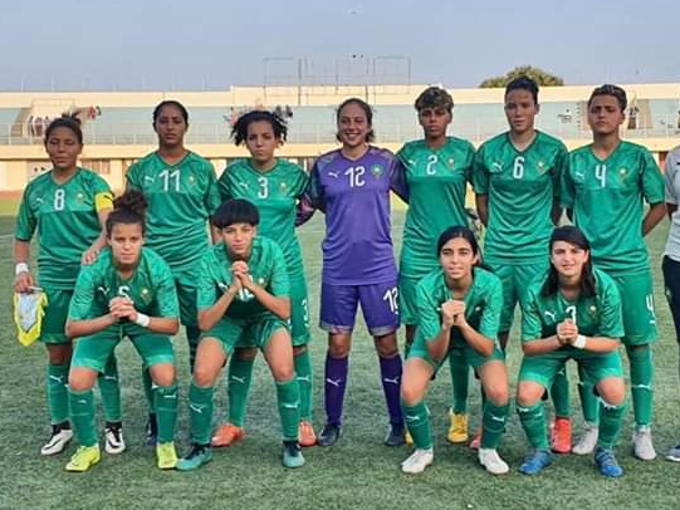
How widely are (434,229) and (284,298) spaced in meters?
0.89

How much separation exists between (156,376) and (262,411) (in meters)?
1.19

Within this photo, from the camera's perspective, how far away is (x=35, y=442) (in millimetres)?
4805

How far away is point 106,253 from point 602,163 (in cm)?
250

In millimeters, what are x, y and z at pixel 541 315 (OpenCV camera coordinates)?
(963, 292, 4166)

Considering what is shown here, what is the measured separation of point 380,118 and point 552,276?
49216 millimetres

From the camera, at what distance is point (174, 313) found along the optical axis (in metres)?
4.38

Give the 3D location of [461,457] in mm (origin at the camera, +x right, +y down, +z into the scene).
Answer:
(618, 1029, 4419)

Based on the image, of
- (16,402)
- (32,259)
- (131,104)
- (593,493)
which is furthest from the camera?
(131,104)

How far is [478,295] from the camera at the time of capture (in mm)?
4178

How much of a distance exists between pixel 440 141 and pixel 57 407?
8.14ft

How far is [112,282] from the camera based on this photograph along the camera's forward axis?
4348 millimetres

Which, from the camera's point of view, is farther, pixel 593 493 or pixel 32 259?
pixel 32 259

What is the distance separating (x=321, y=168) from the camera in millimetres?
4777

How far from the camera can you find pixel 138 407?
221 inches

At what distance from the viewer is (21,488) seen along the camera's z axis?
408 cm

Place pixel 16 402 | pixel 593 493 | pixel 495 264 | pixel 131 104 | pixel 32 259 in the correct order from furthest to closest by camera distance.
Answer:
pixel 131 104 > pixel 32 259 > pixel 16 402 > pixel 495 264 > pixel 593 493

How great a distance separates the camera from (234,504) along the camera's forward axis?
12.5 ft

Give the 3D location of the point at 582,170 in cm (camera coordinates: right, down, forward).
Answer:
(122, -43, 436)

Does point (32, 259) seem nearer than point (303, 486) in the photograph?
No

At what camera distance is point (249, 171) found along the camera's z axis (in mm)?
4749

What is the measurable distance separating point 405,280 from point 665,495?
5.59ft

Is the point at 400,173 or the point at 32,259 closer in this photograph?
the point at 400,173
